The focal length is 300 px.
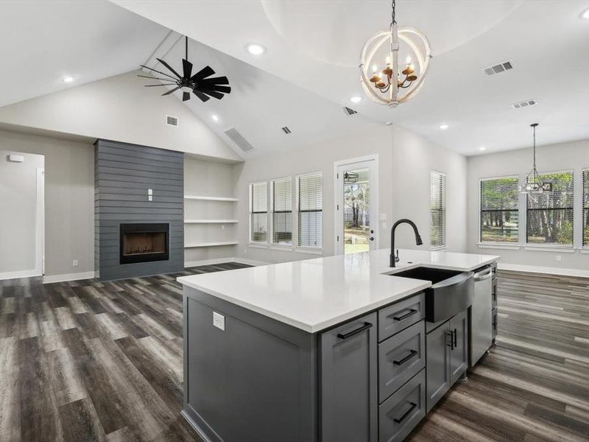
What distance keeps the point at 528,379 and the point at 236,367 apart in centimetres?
235

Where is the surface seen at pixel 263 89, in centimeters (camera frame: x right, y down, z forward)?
(-55, -243, 557)

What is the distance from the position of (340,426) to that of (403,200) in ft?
15.6

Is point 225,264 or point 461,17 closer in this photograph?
point 461,17

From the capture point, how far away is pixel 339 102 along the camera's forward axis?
14.7 feet

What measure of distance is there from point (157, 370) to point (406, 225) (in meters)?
4.60

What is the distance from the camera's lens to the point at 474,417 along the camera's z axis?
6.10 feet

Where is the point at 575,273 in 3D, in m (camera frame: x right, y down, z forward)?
(6.02, 1.13, 6.16)

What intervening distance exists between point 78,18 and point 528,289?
766cm

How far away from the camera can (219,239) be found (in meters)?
8.67

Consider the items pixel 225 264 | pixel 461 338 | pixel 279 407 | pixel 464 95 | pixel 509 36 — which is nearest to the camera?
pixel 279 407

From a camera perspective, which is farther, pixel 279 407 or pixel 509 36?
pixel 509 36

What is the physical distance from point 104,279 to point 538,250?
31.1 ft

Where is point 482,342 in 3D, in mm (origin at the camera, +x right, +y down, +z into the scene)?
(1628, 1053, 2522)

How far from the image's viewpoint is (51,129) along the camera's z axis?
221 inches

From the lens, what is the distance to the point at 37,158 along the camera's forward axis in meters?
6.76

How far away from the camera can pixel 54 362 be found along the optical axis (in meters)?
2.72

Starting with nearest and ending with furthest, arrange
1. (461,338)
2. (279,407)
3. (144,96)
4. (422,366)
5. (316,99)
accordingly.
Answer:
(279,407) → (422,366) → (461,338) → (316,99) → (144,96)

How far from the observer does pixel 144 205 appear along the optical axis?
6.74 metres

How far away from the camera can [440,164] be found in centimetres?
664

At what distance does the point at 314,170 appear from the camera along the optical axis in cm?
653

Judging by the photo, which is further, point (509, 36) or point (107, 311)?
point (107, 311)

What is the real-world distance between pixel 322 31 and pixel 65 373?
4.02m
